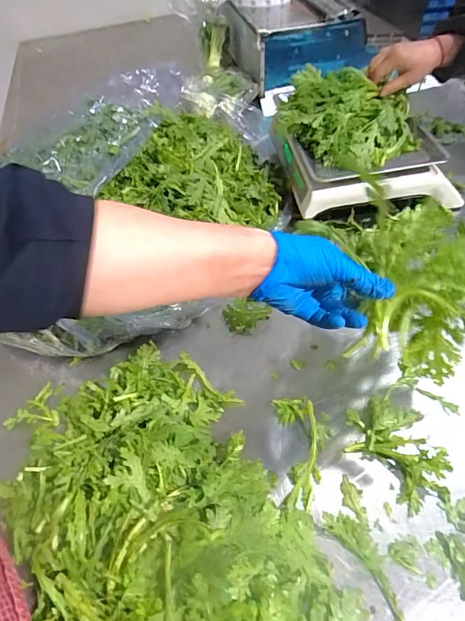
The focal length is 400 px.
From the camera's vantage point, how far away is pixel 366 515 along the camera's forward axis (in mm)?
460

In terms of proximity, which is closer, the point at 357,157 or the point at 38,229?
the point at 38,229

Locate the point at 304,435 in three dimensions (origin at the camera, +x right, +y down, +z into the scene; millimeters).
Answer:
(94, 162, 519)

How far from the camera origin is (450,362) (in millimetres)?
480

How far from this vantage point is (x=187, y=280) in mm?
331

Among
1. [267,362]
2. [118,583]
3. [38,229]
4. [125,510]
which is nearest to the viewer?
[38,229]

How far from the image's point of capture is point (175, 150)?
0.706 meters

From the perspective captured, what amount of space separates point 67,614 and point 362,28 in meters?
1.277

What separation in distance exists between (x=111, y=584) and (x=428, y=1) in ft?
6.347

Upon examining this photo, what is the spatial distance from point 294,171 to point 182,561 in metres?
0.671

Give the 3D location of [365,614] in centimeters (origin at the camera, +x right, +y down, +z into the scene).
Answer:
(13.3, 30.3, 40.0)

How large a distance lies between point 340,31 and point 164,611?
1199 mm

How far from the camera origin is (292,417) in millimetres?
533

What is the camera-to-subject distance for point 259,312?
621 millimetres

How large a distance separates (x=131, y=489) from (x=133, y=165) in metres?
0.475

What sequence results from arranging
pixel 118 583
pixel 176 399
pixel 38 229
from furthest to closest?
pixel 176 399 → pixel 118 583 → pixel 38 229

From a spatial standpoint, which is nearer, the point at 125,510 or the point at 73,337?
the point at 125,510

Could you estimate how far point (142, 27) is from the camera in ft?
4.858

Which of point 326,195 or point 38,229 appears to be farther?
point 326,195

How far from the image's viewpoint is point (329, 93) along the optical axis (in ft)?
2.346

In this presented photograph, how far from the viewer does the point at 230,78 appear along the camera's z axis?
1.021 meters

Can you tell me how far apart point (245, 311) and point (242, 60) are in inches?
33.13

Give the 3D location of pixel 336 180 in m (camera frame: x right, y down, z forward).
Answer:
(0.178, -0.224, 0.689)
